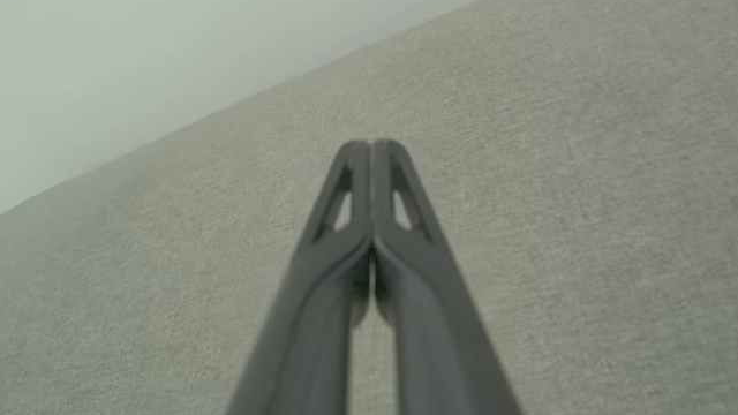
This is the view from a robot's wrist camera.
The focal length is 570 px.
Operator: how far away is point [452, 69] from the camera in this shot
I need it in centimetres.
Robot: Close to 39 cm.
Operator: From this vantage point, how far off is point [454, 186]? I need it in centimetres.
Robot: Looks like 31 cm.
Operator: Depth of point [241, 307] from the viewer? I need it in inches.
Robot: I'd estimate 13 in.
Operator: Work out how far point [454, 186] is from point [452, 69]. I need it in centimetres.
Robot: Best guess: 12 cm.
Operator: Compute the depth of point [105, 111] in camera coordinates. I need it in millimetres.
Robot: Somewhere near 817 mm.
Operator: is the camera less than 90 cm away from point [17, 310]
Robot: yes
